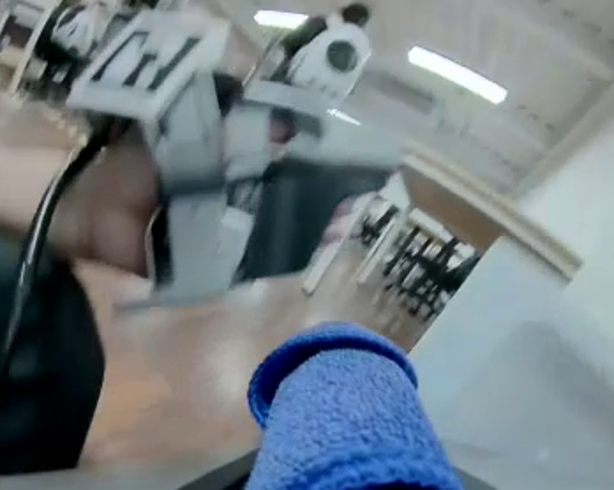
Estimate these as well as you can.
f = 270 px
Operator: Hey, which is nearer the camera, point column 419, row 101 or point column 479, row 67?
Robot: Point column 479, row 67
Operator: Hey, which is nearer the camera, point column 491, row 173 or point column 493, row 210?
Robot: Point column 493, row 210
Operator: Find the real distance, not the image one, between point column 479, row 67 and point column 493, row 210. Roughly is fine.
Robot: 3.0 meters
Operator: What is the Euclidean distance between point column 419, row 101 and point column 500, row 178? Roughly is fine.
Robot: 1.8 meters
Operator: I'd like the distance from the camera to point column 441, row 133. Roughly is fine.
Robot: 3.9 meters
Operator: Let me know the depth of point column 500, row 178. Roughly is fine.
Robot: 3.6 meters
